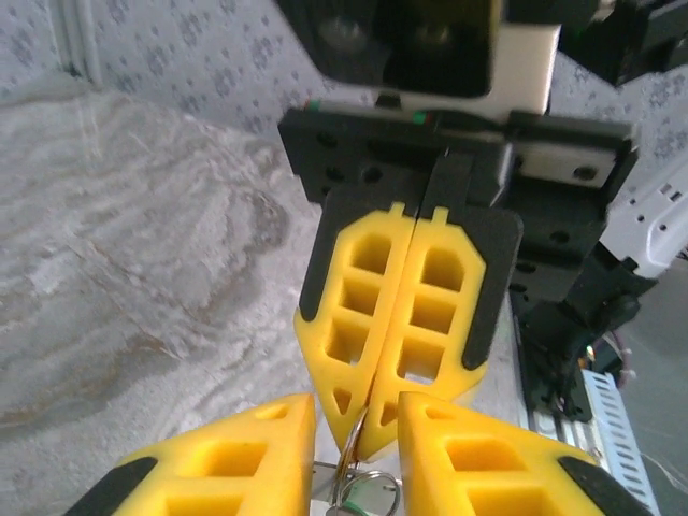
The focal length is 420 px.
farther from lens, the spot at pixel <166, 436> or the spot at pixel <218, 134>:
the spot at pixel <218, 134>
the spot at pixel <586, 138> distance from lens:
0.112 m
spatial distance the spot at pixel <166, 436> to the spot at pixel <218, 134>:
0.454 m
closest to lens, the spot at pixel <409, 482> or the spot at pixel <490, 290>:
the spot at pixel <409, 482>
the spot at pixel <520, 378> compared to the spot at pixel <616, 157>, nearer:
the spot at pixel <616, 157>
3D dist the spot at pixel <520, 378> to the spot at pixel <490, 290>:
0.396 m
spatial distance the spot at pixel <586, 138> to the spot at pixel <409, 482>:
0.097 m
